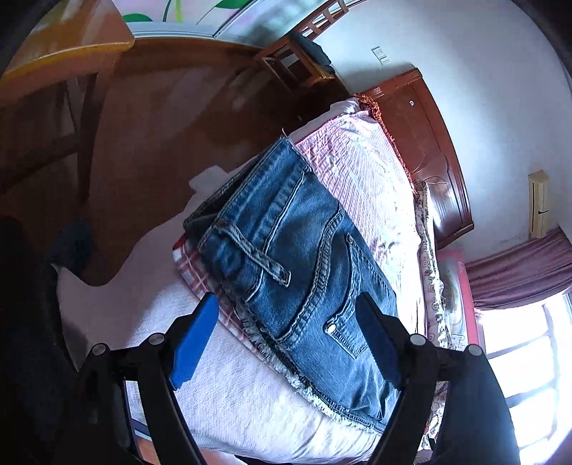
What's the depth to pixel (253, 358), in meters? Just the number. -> 0.132
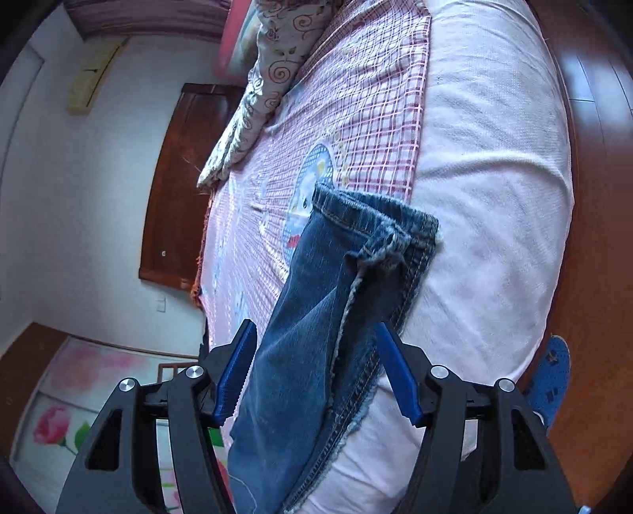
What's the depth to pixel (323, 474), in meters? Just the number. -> 0.175
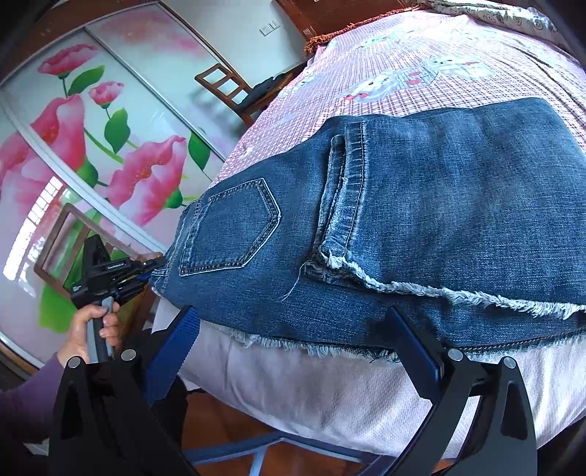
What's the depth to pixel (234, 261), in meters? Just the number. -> 0.216
